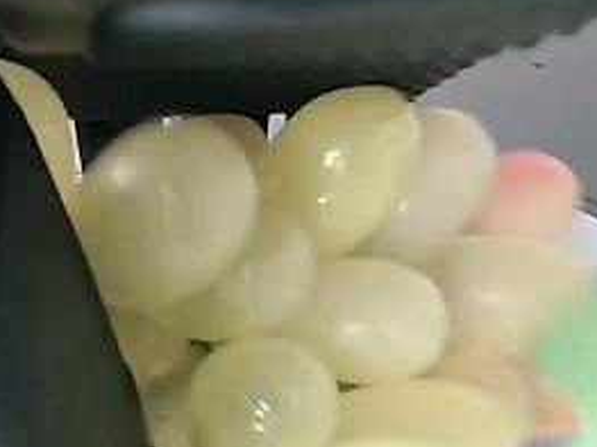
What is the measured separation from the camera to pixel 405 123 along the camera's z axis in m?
0.091

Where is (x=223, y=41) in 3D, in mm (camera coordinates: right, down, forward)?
(-7, -15, 62)

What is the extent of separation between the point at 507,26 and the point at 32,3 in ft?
0.129

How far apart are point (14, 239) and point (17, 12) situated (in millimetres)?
19

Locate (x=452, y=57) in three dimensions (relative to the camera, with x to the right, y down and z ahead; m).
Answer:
(0.016, -0.017, 0.082)

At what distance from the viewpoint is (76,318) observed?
0.192ft

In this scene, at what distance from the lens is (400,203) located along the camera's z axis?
3.70 inches

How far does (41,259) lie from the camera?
54 mm

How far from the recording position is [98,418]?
6.1 centimetres

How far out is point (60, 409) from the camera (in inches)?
2.19

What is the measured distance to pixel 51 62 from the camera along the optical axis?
2.82 inches

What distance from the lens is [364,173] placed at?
87 millimetres

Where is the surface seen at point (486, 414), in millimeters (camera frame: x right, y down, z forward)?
(21, 22, 81)

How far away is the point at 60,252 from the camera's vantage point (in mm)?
57
